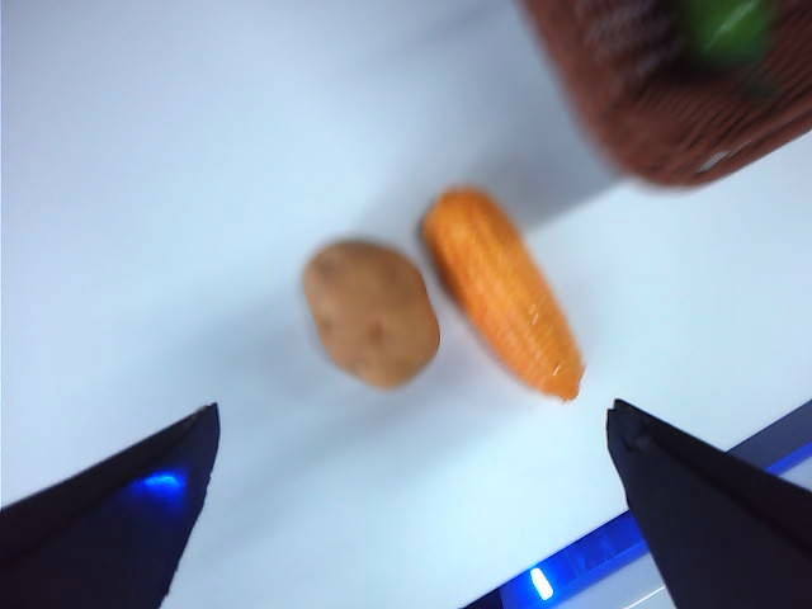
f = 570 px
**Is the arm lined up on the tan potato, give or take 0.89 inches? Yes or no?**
No

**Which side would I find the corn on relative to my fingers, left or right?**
right

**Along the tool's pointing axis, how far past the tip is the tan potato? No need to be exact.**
Approx. 6 inches.

